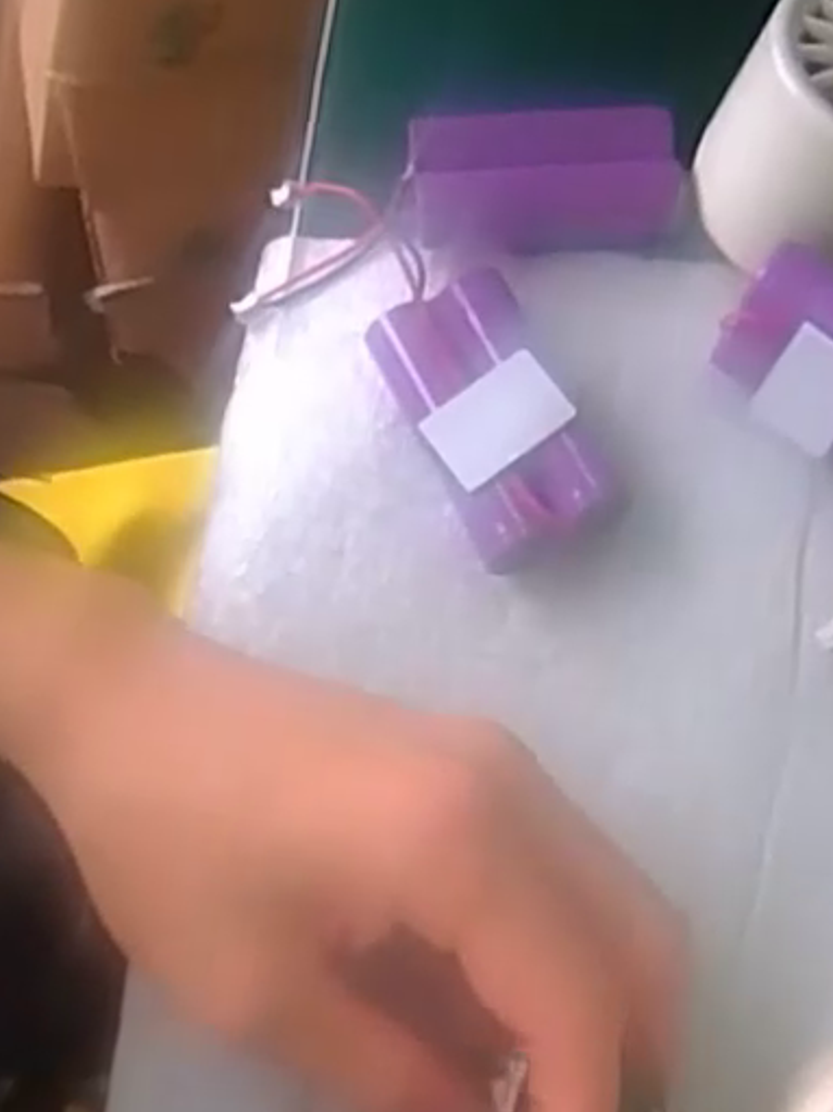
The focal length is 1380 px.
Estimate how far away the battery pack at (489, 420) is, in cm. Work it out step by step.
Edges: (421, 292), (561, 548)
Real size ~ 6.6 cm
Size in pixels = sqrt((561 - 421)**2 + (548 - 292)**2) = 292 px
Depth = focal length * real size / size in pixels = 1380 * 6.6 / 292 = 31.2 cm
